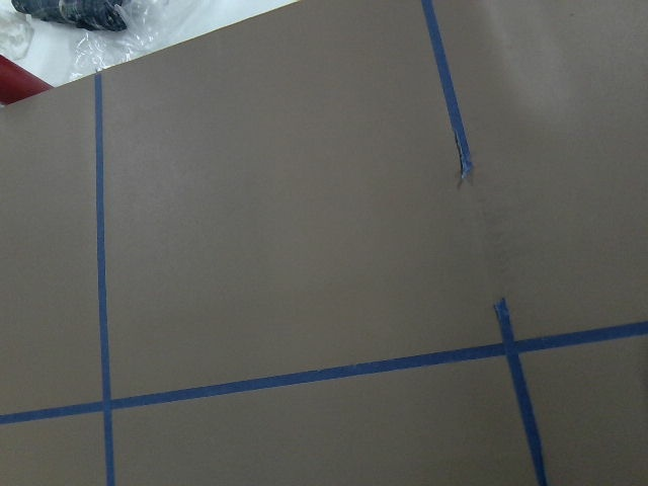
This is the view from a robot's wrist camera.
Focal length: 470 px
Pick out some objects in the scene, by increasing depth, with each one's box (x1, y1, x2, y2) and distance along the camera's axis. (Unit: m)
- red cylindrical object: [0, 56, 52, 104]; 0.657 m
- clear plastic bag: [70, 0, 206, 80]; 0.704 m
- clear plastic bag: [0, 2, 33, 61]; 0.788 m

